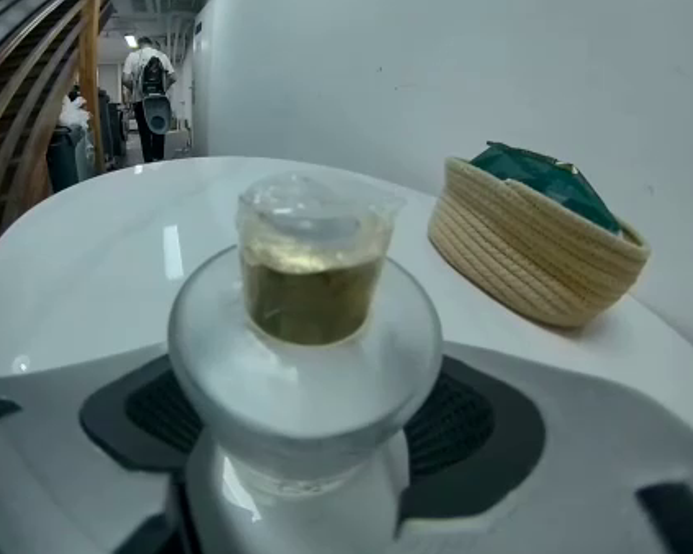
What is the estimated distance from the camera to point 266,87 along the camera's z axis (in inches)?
34.88

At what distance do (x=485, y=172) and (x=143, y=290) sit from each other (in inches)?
11.25

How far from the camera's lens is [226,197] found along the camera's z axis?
0.937ft

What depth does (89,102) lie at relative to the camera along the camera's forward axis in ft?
3.610

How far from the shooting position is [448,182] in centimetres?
26.2

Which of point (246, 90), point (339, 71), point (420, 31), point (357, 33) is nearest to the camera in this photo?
point (420, 31)

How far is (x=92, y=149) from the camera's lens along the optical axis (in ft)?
3.910

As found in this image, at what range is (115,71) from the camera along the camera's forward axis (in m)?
2.142

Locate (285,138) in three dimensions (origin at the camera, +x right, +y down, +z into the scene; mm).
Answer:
(-230, -546, 851)

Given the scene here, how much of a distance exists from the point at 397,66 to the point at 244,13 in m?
1.387

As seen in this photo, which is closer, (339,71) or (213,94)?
(339,71)

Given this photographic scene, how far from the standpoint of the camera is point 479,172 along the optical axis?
0.197 meters

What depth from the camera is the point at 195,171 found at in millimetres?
352

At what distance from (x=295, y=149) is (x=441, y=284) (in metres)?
0.793

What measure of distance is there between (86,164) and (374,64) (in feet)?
7.648

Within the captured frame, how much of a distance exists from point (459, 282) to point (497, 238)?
53 millimetres

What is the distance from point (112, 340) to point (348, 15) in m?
0.788

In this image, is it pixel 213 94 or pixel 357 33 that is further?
pixel 213 94

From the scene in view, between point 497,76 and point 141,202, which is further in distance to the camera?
point 497,76

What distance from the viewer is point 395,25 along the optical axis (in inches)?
13.82

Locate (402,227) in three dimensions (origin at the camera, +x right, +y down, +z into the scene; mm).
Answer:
(71, -61, 309)

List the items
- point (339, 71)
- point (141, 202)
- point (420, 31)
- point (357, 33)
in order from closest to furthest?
point (141, 202), point (420, 31), point (357, 33), point (339, 71)

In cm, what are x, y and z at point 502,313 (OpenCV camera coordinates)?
(13.1, 3.5, 20.3)
